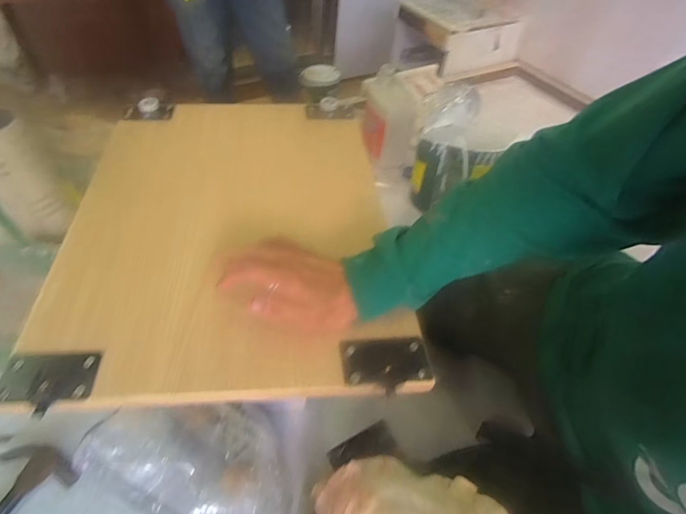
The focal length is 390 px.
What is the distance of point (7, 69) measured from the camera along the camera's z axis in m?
1.685

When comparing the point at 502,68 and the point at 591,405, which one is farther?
the point at 502,68

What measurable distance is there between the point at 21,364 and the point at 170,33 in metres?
1.990

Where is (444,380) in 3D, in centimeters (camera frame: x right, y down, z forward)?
(17.9, 22.2, 76.0)

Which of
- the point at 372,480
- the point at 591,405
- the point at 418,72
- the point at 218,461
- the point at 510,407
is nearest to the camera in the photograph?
the point at 372,480

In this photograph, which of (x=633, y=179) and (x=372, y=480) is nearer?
(x=633, y=179)

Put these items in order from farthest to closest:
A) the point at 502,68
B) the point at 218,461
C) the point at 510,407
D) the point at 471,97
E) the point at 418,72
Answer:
the point at 502,68, the point at 418,72, the point at 471,97, the point at 510,407, the point at 218,461

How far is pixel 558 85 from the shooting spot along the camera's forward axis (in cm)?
146.6

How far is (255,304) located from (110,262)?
0.631 ft

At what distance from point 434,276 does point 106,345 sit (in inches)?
12.84

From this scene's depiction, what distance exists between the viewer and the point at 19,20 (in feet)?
5.713

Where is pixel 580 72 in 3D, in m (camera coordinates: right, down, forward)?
(0.815, -0.649, 1.405)

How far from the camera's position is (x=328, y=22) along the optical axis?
2269mm

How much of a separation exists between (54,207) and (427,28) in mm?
1371

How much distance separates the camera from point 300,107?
648mm

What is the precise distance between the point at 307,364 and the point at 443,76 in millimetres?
1359

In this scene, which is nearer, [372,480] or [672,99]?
[672,99]

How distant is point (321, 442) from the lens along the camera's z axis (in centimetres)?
66.7

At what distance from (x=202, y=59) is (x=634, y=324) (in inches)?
52.20

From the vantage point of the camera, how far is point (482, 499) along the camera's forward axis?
0.392m

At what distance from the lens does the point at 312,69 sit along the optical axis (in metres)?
1.749

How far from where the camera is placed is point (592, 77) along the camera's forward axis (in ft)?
4.560

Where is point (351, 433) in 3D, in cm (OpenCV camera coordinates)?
(1.0, 29.9, 69.9)
